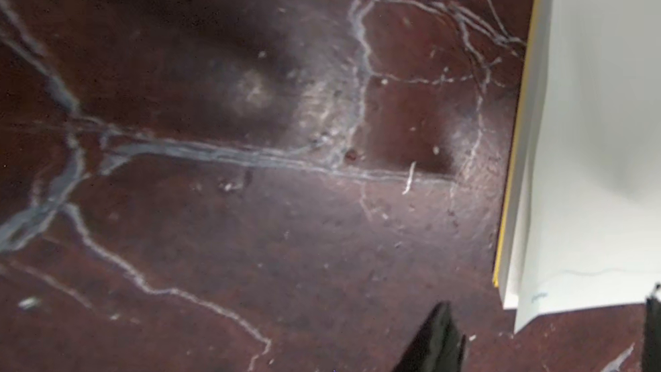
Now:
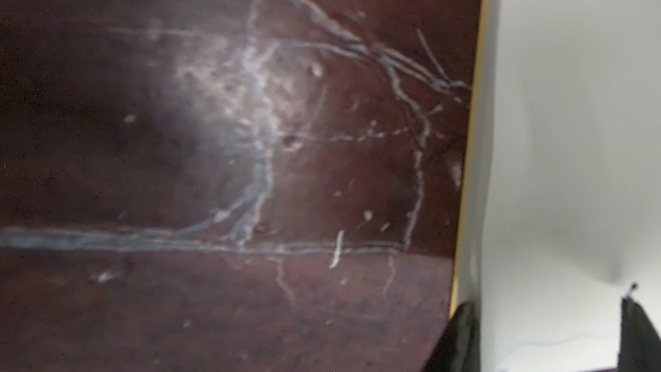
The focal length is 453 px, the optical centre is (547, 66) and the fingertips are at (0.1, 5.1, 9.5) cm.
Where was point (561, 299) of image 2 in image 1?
[596, 232]
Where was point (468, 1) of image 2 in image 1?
out of view
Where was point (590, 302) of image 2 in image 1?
[621, 237]
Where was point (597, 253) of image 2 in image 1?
[628, 192]
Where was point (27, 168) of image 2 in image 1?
[184, 90]
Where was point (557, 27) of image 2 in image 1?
out of view
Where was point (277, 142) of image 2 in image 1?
[370, 81]
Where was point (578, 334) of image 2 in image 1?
[610, 267]
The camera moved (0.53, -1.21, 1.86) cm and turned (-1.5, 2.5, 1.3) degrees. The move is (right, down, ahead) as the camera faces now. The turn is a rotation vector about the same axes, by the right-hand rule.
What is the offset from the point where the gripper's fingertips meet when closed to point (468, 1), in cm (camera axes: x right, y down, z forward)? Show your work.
In image 1: out of view, so can't triangulate
Estimated depth: about 8.6 cm
Right of the camera = (x - centre x) * depth / focal length = (468 - 547) * 8.6 / 453 = -1.5 cm
Down from the camera = (y - centre y) * depth / focal length = (1 - 66) * 8.6 / 453 = -1.2 cm
From the fingertips = (right, down, depth) - fingertips = (-1.5, -1.2, 8.6) - (0.1, 5.1, 9.5) = (-1.6, -6.3, -0.9) cm
Between the fingers? no
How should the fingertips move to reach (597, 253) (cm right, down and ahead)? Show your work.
In image 1: (628, 192)
Lens distortion: small
With the camera's turn undone = (628, 192) rotated by (1.5, -2.5, -1.3) degrees = (610, 177)
Disparity in y = 177 - 253 = -76 px
Pixels from centre = 177 - 66 = 111 px
Depth = (focal length * move down - pixels from centre * move ahead) / disparity = (453 * (-1.21) - 111 * 1.86) / (-76) = (-548.13 - 206.46) / (-76) = -754.59 / (-76) = 9.9 cm
Right of the camera: about 1.1 cm
Down from the camera: about 3.8 cm
From the fingertips = (right, down, depth) - fingertips = (1.1, 3.8, 9.9) - (0.1, 5.1, 9.5) = (1.0, -1.3, 0.4) cm
Between the fingers? maybe
